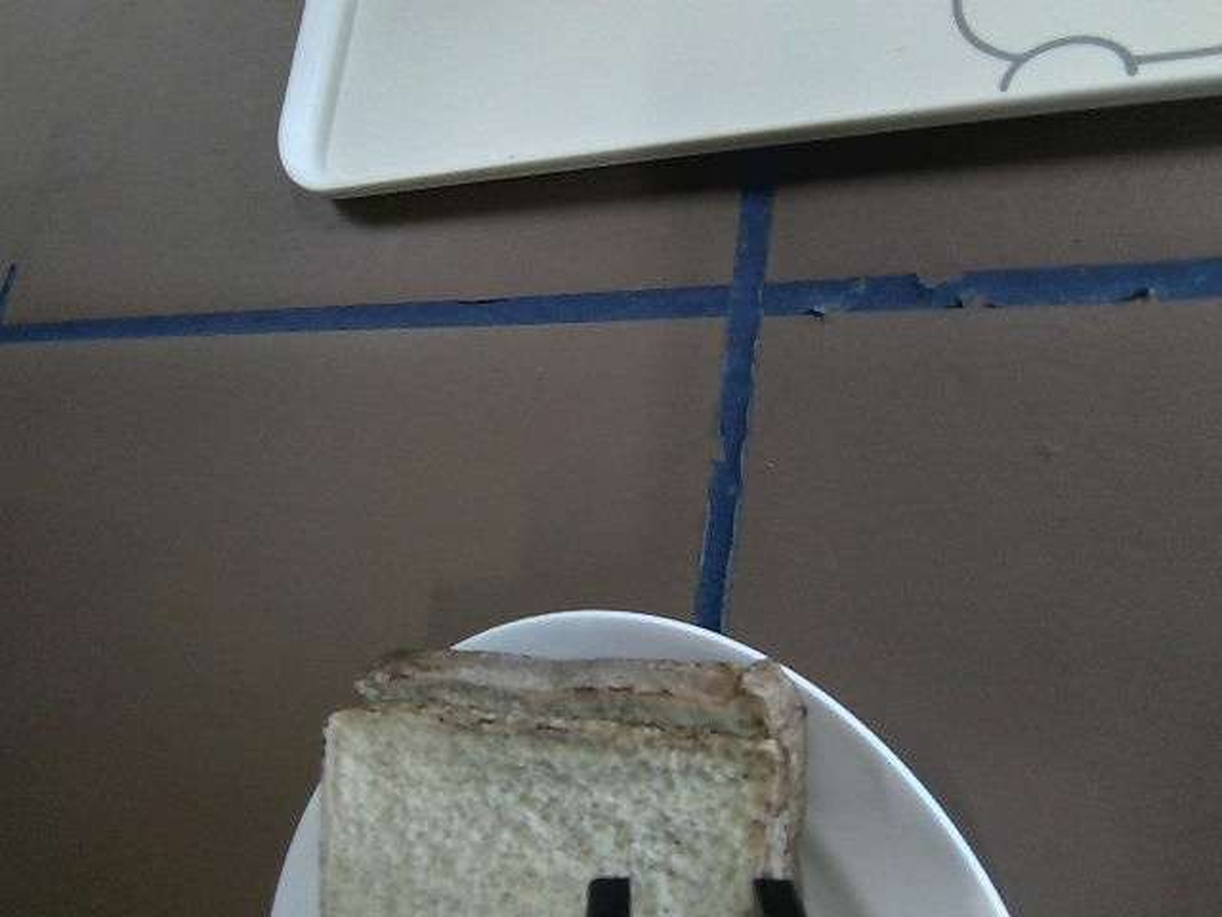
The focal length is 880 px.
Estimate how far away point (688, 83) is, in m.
0.281
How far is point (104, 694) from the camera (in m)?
0.352
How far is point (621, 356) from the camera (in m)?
0.273
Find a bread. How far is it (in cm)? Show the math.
Pixel: (493, 782)
Edge pixels: (323, 784), (802, 784)
Apparent size = 802 - 323 = 479 px
Physical size ≈ 11.6 cm
Depth = focal length * physical size / apparent size = 880 * 11.6 / 479 = 21.3 cm
